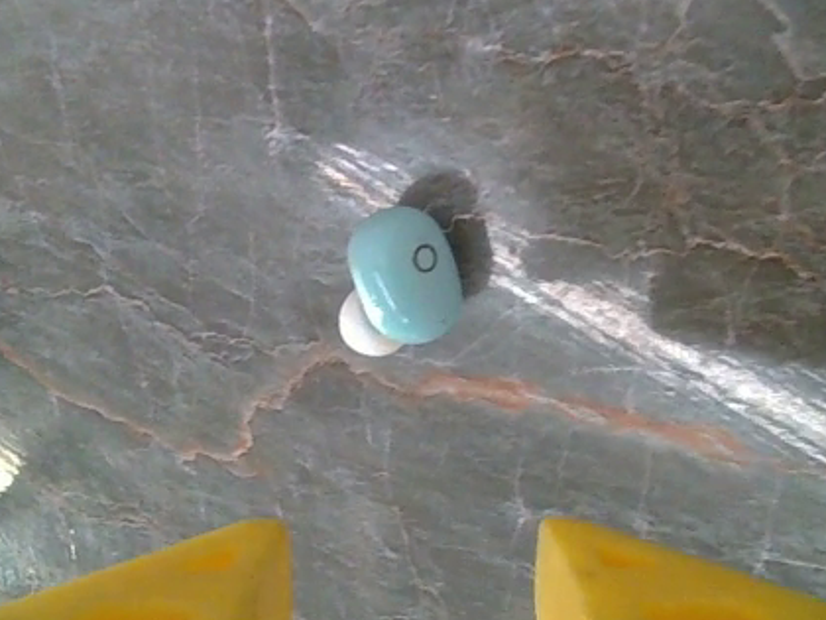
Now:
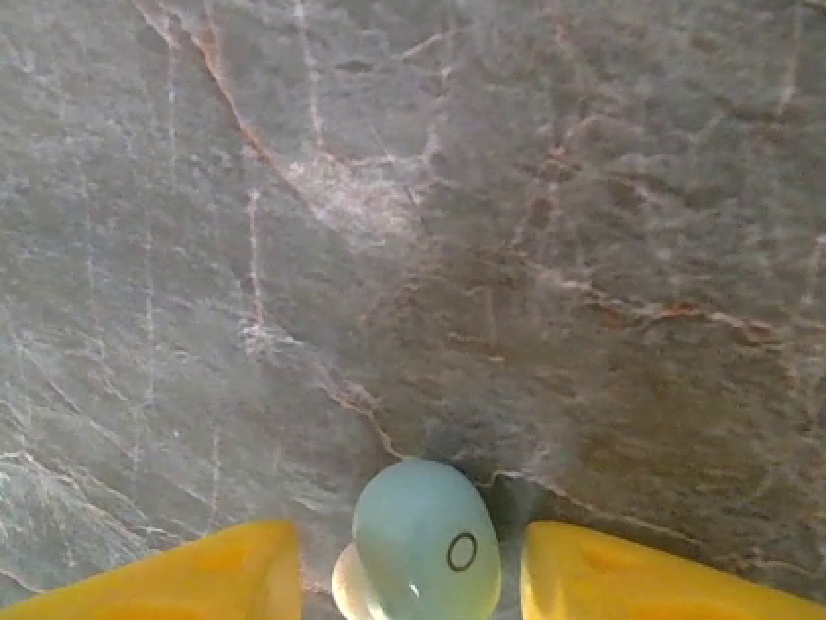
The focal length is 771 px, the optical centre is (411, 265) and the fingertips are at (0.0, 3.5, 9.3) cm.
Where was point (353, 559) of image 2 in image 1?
[351, 302]
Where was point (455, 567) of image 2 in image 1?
[421, 269]
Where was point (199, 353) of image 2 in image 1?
[235, 162]
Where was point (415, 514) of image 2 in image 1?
[392, 235]
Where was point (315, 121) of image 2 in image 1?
out of view
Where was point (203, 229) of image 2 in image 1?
[234, 57]
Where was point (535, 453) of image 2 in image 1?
[479, 194]
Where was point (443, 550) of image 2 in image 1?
[410, 255]
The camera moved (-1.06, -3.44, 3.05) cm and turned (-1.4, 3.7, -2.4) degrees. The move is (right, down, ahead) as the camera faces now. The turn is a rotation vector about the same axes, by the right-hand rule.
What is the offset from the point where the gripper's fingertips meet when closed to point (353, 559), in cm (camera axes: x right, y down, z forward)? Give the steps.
Same point in image 1: (351, 302)
Lens distortion: small
Without the rotation = (351, 302) rotated by (1.4, -3.7, 2.4) degrees = (300, 280)
Disparity in y = 280 - 559 = -279 px
Pixels from centre = 280 - 265 = 15 px
Depth = (focal length · move down - pixels from centre · move ahead) / disparity = (771 · (-3.44) - 15 · 3.05) / (-279) = (-2652.24 - 45.75) / (-279) = -2697.99 / (-279) = 9.7 cm
Right of the camera = (x - centre x) · depth / focal length = (353 - 411) · 9.7 / 771 = -0.7 cm
Down from the camera = (y - centre y) · depth / focal length = (559 - 265) · 9.7 / 771 = 3.7 cm
From the fingertips = (right, down, depth) - fingertips = (-0.7, 3.7, 9.7) - (0.0, 3.5, 9.3) = (-0.7, 0.2, 0.4) cm
If I closed now, would that point be between the fingertips? yes
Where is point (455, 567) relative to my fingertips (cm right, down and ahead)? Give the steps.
Same point in image 1: (421, 269)
Lens distortion: small
Without the rotation = (421, 269) rotated by (1.4, -3.7, 2.4) degrees = (371, 250)
Disparity in y = 250 - 567 = -317 px
Pixels from centre = 250 - 265 = -15 px
Depth = (focal length · move down - pixels from centre · move ahead) / disparity = (771 · (-3.44) - (-15) · 3.05) / (-317) = (-2652.24 - (-45.75)) / (-317) = -2606.49 / (-317) = 8.2 cm
Right of the camera = (x - centre x) · depth / focal length = (455 - 411) · 8.2 / 771 = 0.5 cm
Down from the camera = (y - centre y) · depth / focal length = (567 - 265) · 8.2 / 771 = 3.2 cm
From the fingertips = (right, down, depth) - fingertips = (0.5, 3.2, 8.2) - (0.0, 3.5, 9.3) = (0.5, -0.3, -1.1) cm
If I closed now, would that point be between the fingertips? yes
